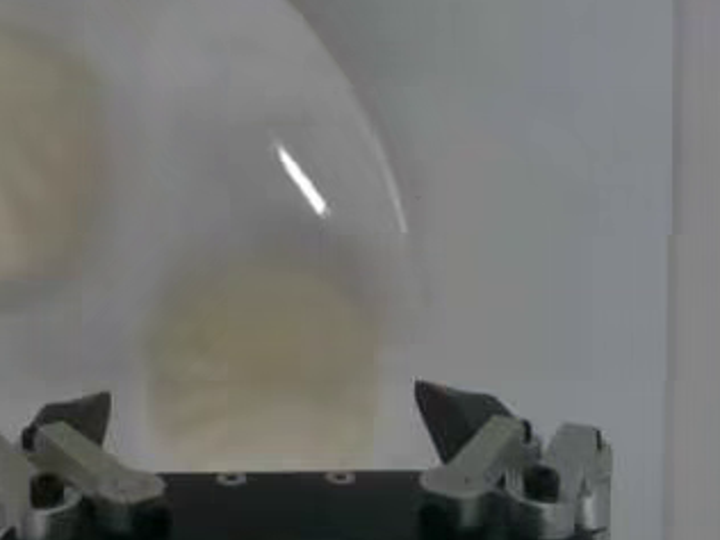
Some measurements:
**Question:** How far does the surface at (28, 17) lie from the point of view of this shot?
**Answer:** ~22.1 centimetres

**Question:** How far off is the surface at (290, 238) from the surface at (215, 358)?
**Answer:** ~5.0 centimetres

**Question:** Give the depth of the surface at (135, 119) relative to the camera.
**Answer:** ~24.3 centimetres

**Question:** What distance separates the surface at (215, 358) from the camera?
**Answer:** ~26.3 centimetres

